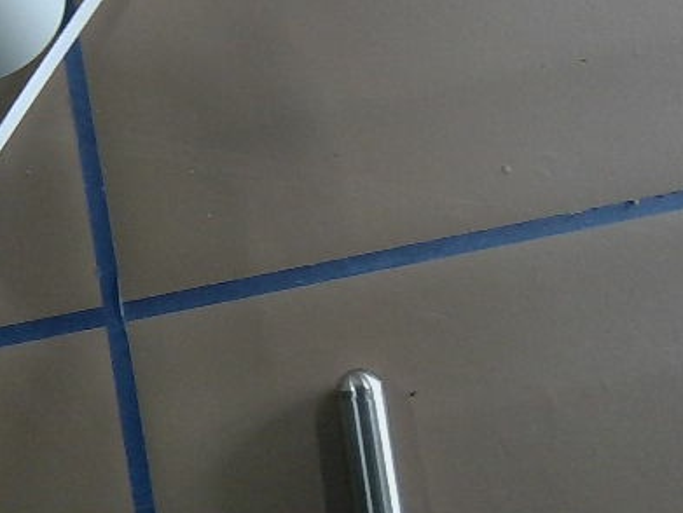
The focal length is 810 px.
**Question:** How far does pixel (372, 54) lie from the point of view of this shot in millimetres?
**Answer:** 415 millimetres

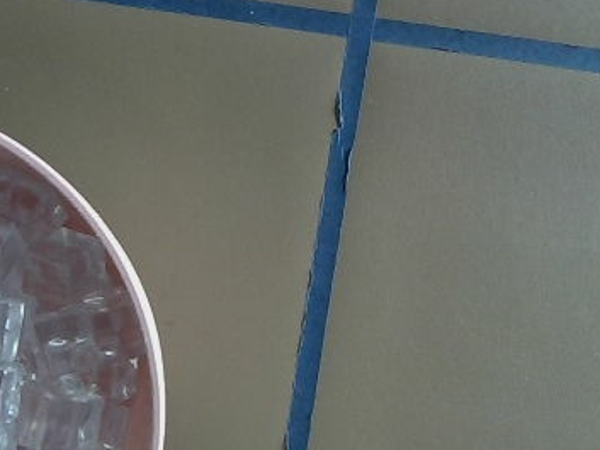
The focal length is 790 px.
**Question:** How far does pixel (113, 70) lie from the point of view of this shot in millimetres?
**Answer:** 344 millimetres

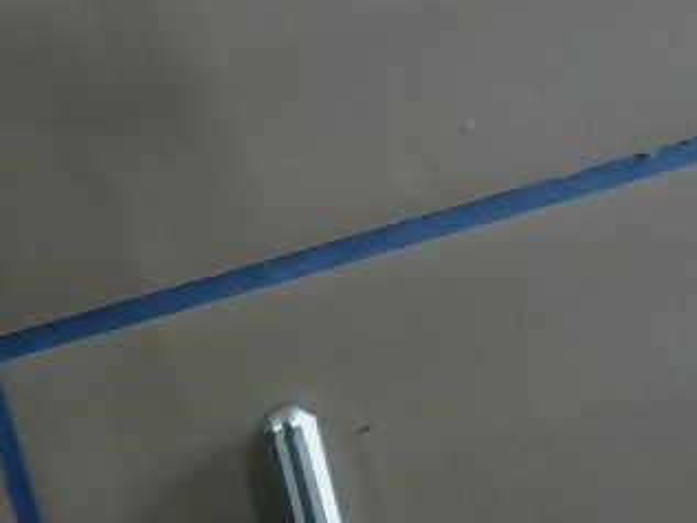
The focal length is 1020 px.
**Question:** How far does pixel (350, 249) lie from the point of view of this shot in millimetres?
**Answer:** 389 millimetres

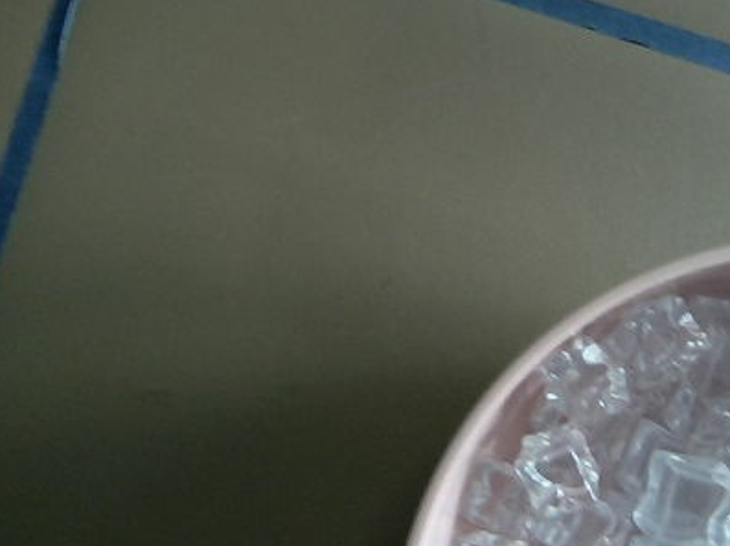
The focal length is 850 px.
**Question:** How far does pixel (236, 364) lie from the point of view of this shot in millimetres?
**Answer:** 302 millimetres

